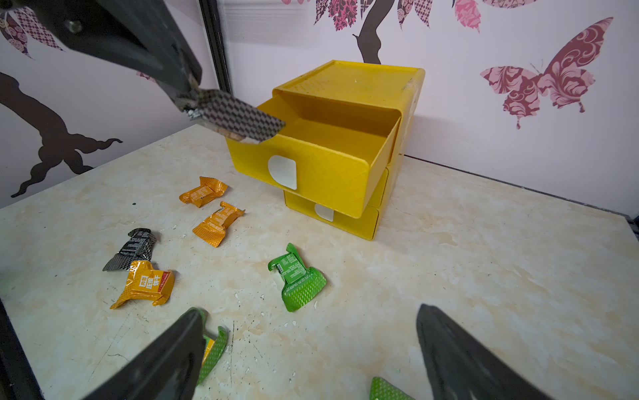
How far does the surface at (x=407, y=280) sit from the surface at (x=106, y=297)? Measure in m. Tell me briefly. Straight line: 0.457 metres.
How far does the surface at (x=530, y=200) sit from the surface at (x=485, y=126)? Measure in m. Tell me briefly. Straight line: 0.181 metres.
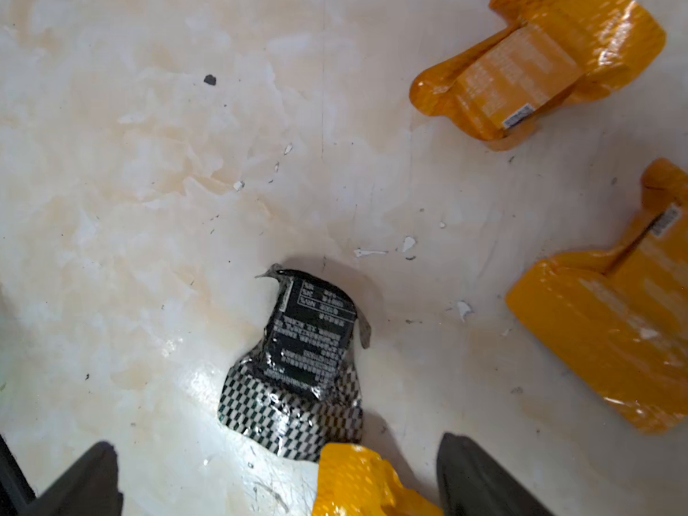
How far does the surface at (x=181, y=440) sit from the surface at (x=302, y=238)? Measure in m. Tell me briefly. Straight line: 0.111 metres.
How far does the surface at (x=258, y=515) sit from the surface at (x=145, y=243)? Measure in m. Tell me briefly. Straight line: 0.136 metres.
